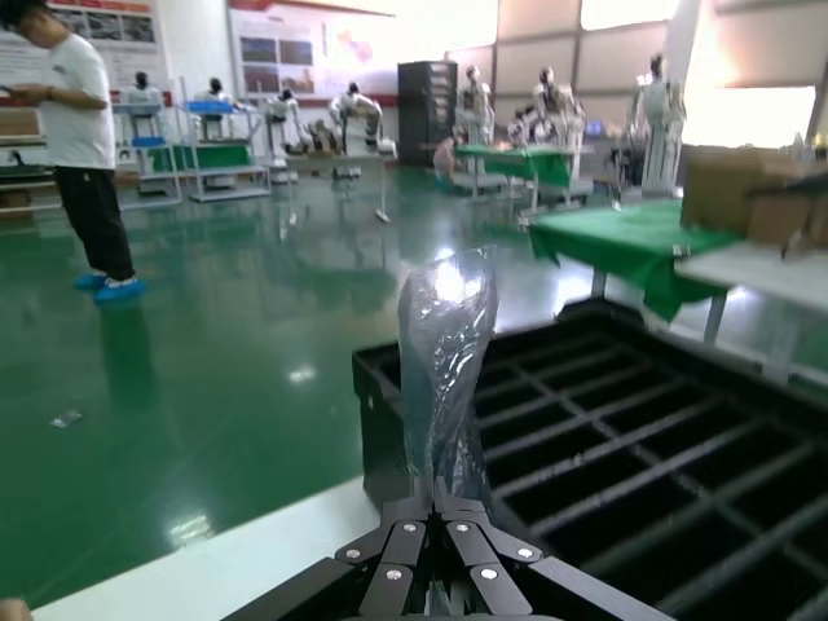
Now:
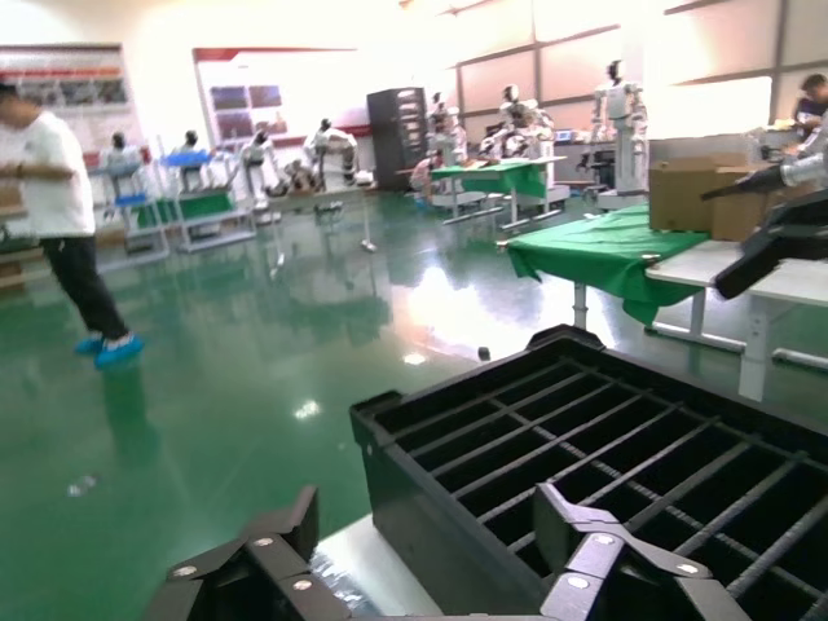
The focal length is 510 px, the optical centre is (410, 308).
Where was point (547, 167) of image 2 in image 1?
[574, 158]
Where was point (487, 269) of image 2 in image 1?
[499, 254]
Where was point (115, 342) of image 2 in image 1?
[118, 282]
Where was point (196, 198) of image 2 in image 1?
[214, 148]
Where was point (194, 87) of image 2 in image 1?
[224, 34]
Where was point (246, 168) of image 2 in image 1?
[268, 124]
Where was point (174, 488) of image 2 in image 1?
[159, 433]
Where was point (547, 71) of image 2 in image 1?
[586, 61]
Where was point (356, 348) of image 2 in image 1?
[359, 318]
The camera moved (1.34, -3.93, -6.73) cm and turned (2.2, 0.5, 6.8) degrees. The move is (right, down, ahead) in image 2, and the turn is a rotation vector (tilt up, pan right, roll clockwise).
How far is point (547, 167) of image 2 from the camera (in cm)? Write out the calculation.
In image 1: (574, 158)
Lens distortion: small
Without the rotation = (574, 158) rotated by (-2.2, -0.5, -6.8) degrees = (550, 162)
Shift in y = 162 - 167 = -5 px, too small to triangulate
Depth by eye ≈ 580.9 cm
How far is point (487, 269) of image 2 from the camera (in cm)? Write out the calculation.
In image 1: (499, 254)
Lens distortion: small
Without the rotation = (499, 254) rotated by (-2.2, -0.5, -6.8) degrees = (488, 264)
Shift in y = 264 - 269 = -5 px, too small to triangulate
Depth by eye ≈ 426.1 cm
